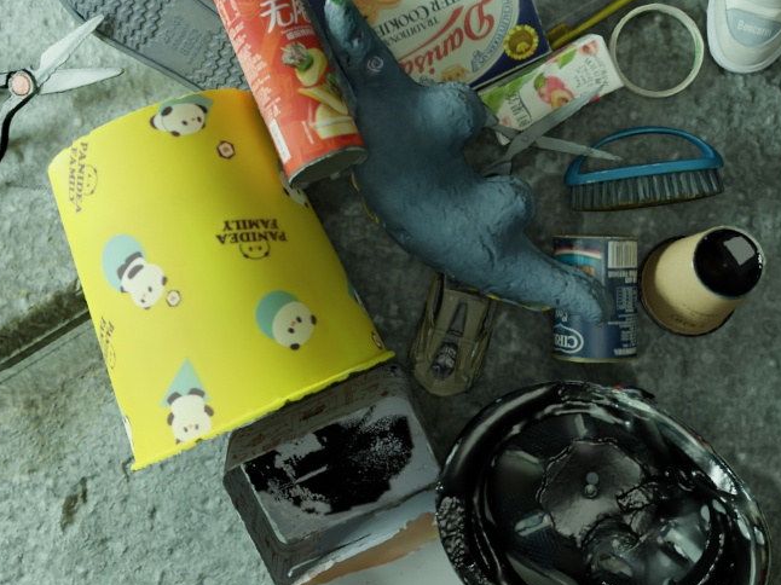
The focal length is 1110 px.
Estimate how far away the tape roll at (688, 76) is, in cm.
101.9
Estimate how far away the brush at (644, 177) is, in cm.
99.6
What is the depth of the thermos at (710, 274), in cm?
95.7
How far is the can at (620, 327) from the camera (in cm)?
98.5
